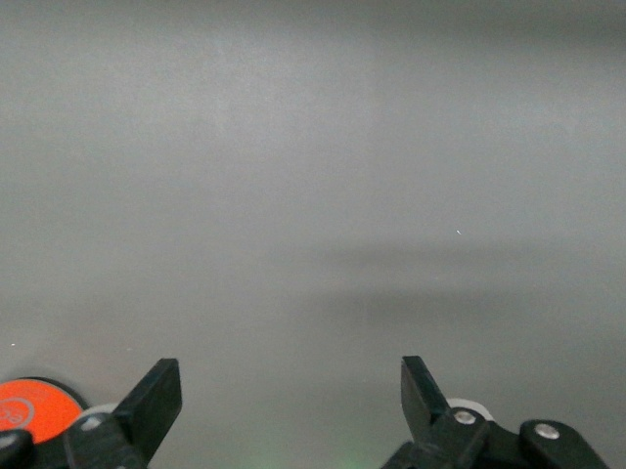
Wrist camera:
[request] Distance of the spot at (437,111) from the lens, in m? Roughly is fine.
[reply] 0.53 m from the camera.
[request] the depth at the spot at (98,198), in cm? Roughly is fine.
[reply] Its depth is about 55 cm.
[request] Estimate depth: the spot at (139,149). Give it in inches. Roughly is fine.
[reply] Maybe 21 in.
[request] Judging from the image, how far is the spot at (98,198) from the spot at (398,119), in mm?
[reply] It's about 450 mm.
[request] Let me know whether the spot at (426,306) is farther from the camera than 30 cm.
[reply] Yes.
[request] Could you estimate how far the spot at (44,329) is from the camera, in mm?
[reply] 597 mm or so.
